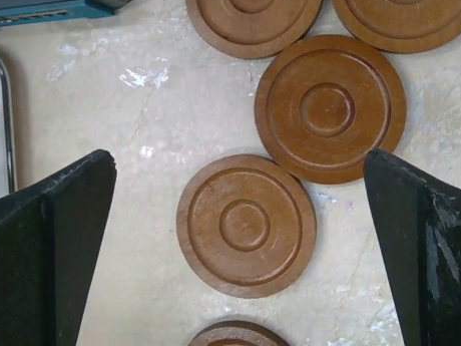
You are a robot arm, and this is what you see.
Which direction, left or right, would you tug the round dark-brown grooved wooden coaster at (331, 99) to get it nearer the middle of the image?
left

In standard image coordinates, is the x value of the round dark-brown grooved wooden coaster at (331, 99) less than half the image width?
no

